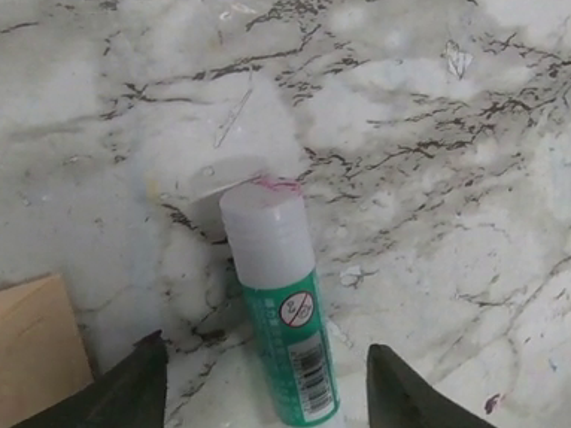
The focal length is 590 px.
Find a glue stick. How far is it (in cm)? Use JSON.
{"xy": [264, 209], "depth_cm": 13.3}
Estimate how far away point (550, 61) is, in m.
0.18
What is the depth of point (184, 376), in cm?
16.0
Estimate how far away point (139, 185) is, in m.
0.13
